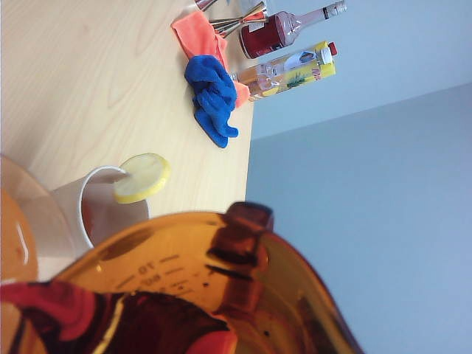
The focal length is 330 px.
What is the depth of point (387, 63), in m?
2.009
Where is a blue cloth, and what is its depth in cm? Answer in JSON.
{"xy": [212, 84], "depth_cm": 59.7}
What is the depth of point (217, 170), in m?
0.651
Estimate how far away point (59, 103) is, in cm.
34.7
